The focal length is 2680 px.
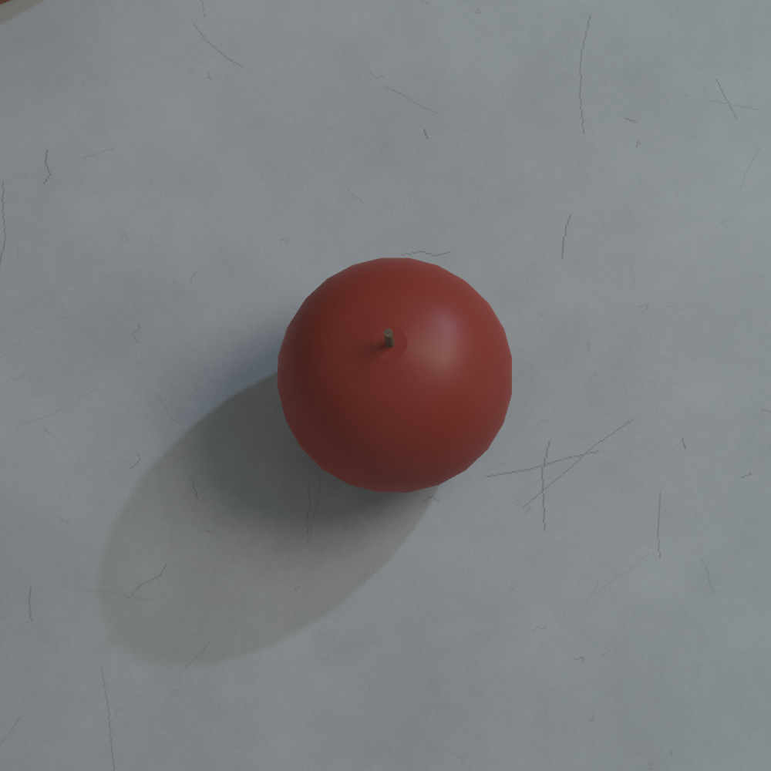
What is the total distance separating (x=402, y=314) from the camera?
0.77 metres

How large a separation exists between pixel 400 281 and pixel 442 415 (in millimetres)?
42

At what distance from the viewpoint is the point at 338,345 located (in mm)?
773

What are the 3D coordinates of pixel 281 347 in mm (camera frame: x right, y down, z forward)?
(-31, -11, 798)

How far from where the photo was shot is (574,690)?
2.642 feet

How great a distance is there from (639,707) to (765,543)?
0.06 metres

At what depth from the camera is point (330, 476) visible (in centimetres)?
82.8

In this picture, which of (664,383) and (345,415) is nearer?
(345,415)

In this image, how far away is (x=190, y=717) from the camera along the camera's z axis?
2.653 ft

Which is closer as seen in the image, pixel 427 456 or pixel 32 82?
pixel 427 456

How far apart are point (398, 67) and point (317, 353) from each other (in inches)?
5.14

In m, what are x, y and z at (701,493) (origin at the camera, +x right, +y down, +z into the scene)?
(0.097, 0.033, 0.820)

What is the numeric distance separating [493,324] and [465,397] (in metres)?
0.03

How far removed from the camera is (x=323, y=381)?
77.4 cm

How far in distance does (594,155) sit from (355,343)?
0.13 m

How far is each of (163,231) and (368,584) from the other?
13.2 centimetres

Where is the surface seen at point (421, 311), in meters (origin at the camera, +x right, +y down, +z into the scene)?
(0.010, -0.021, 0.775)

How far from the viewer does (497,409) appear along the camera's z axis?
78.7cm

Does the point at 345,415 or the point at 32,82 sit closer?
the point at 345,415

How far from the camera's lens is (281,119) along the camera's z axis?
2.827 feet

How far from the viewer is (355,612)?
0.81 m
